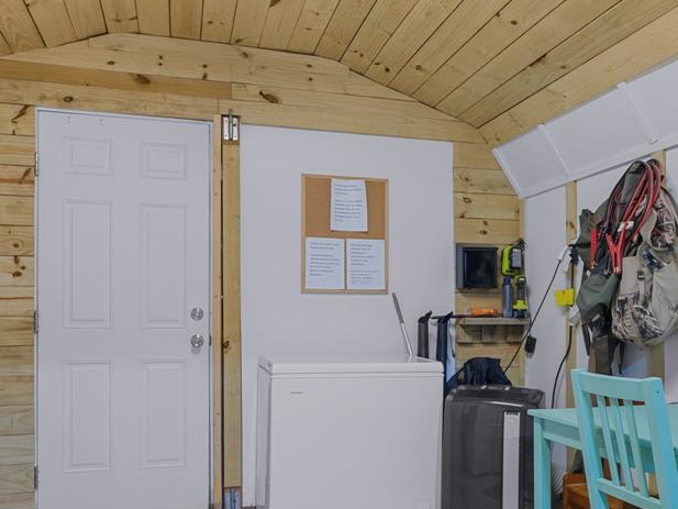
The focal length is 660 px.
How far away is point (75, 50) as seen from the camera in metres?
3.36

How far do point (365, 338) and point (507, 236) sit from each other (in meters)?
1.03

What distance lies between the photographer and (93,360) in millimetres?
3270

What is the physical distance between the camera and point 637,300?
2.46 meters

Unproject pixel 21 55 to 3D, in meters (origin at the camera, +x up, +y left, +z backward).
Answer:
(0.95, 1.53, -3.30)

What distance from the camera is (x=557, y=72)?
9.65 feet

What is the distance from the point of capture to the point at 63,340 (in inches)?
128

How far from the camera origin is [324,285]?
3529mm

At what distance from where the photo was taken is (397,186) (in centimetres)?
368

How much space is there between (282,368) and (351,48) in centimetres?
168

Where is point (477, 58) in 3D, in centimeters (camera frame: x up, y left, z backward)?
(90, -65, -310)

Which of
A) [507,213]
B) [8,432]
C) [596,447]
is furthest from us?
[507,213]

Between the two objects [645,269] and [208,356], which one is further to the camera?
[208,356]

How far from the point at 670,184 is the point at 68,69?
2825mm

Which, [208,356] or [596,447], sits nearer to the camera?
[596,447]

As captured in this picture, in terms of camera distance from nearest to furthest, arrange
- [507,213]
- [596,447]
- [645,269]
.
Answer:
[596,447] → [645,269] → [507,213]

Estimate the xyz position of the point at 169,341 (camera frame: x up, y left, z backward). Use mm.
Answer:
(-444, 857, -3351)

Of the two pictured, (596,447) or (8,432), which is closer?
(596,447)

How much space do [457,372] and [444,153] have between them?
4.12 feet

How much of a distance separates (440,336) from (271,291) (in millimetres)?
922

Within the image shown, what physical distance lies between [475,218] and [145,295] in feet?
6.09

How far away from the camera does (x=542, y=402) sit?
2.81m

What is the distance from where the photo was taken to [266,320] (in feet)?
11.3
